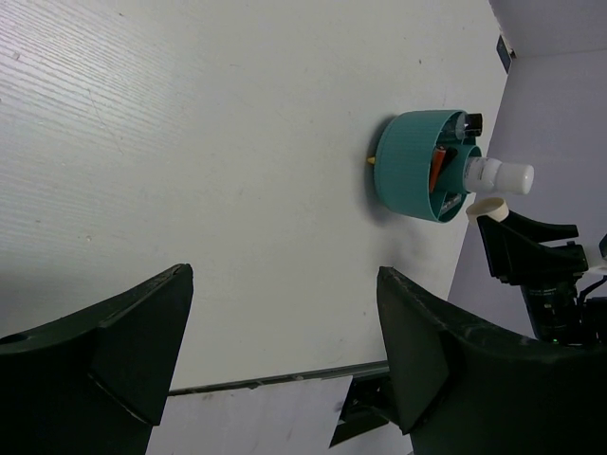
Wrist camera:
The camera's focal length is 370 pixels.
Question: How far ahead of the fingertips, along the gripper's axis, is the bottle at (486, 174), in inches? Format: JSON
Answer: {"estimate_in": 9.9}

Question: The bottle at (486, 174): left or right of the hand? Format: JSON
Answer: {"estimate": "right"}

